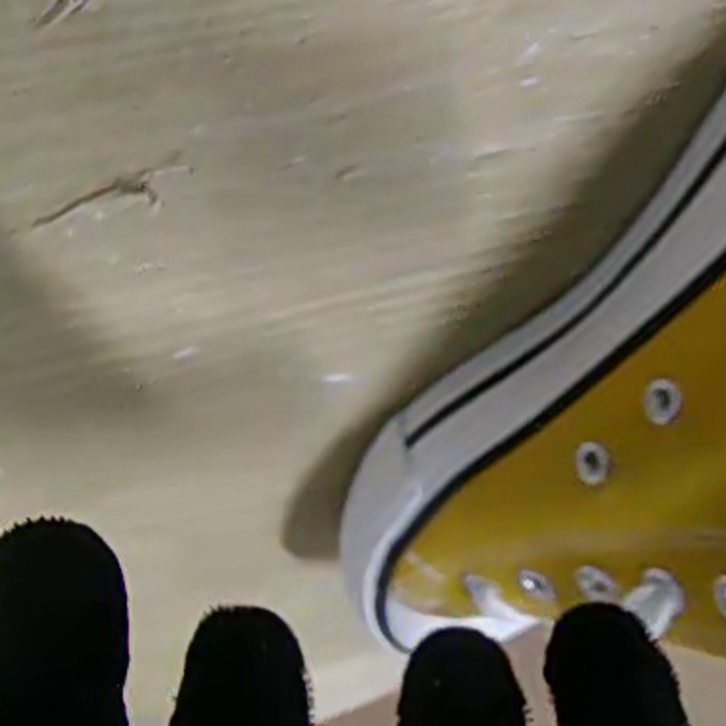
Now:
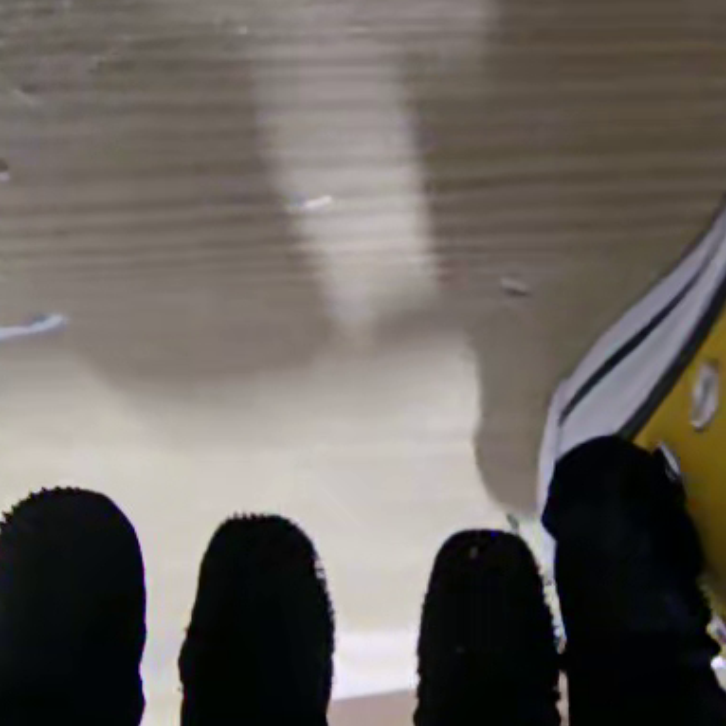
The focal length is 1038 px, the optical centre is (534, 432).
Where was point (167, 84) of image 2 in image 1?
[66, 300]
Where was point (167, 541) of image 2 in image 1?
hidden
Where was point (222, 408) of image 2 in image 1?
[135, 513]
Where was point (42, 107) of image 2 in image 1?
out of view
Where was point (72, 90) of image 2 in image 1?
out of view
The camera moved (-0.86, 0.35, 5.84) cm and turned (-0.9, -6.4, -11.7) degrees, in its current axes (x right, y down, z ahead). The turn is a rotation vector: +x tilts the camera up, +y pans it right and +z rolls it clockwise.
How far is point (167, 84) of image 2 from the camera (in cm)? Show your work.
Match in image 1: (66, 300)
Lens distortion: small
Corrected for the turn = (66, 300) rotated by (0.9, 6.4, 11.7) degrees = (234, 212)
Parallax in y = 212 − 84 = 128 px
Pixels from centre = 212 − 432 = -220 px
Depth = (focal length × move down − pixels from centre × move ahead) ÷ parallax = (1038 × 0.35 − (-220) × 5.84) ÷ 128 = (363.3 − (-1284.8)) ÷ 128 = 1648.1 ÷ 128 = 12.9 cm
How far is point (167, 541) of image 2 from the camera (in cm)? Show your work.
Match in image 1: hidden, so can't triangulate
Depth ≈ 28.5 cm
